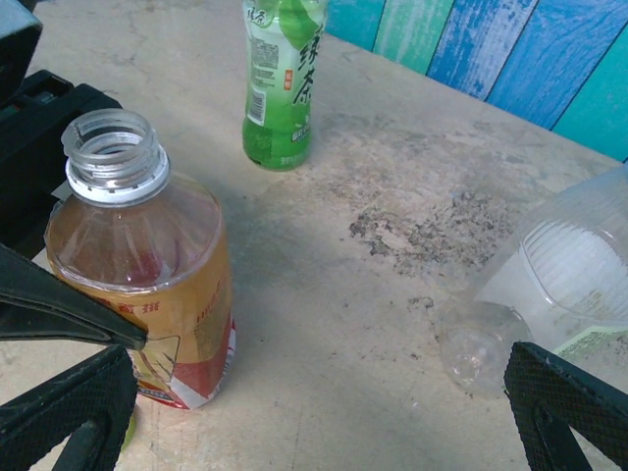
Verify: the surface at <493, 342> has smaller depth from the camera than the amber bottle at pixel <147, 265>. nope
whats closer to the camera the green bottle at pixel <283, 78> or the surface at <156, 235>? the surface at <156, 235>
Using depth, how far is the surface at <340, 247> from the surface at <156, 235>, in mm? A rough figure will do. 211 millimetres
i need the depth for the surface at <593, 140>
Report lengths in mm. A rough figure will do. 497 millimetres
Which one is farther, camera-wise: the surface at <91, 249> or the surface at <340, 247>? the surface at <340, 247>
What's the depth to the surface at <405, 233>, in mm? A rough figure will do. 356 millimetres
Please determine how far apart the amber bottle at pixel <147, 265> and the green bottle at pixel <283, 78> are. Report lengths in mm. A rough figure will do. 223 millimetres
